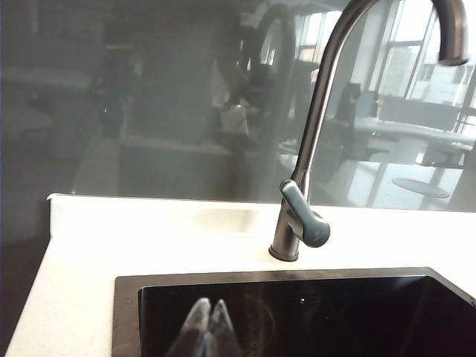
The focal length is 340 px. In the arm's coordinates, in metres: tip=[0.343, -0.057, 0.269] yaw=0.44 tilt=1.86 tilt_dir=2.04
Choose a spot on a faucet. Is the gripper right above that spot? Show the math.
Faucet: pixel (298, 224)
Going straight down, the gripper lands: below the picture
Error right in the picture: about 0.095 m
Error up in the picture: about 0.353 m
Picture right, in the arm's axes = (cos(yaw), sin(yaw)) = (cos(0.44), sin(0.44)) = (0.905, 0.426)
Picture up, in the arm's axes = (-sin(yaw), cos(yaw)) = (-0.426, 0.905)
Move = error right * picture right + error up * picture up = 0.095 * (0.905, 0.426) + 0.353 * (-0.426, 0.905) = (-0.064, 0.360) m
New position = tip + move = (0.343, -0.057) + (-0.064, 0.360) = (0.279, 0.303) m
Distance to move = sqrt((-0.064)^2 + 0.360^2) = 0.366 m
Lined up (within 0.02 m)? 0.366 >= 0.02, so no
